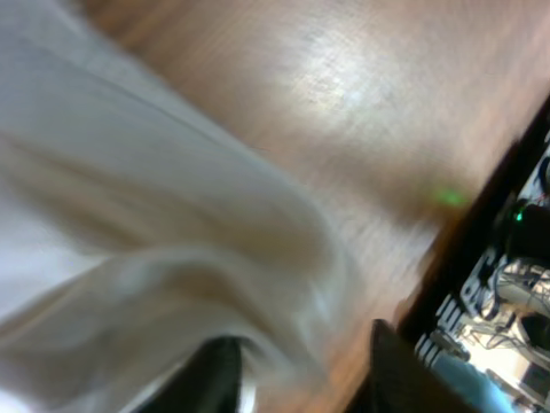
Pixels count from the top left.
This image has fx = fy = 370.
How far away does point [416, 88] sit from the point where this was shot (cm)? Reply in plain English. Around 27 centimetres.
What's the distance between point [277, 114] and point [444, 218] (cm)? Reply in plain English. Around 22 centimetres, point to point.
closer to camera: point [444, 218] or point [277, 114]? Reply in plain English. point [277, 114]
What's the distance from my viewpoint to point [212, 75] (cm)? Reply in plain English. Roughly 18 centimetres.
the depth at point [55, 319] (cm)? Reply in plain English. 17 centimetres.
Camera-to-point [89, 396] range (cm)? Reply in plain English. Estimated at 18 centimetres.
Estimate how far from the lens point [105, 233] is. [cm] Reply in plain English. 17 centimetres.
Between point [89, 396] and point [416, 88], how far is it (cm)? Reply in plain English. Roughly 27 centimetres in a straight line.
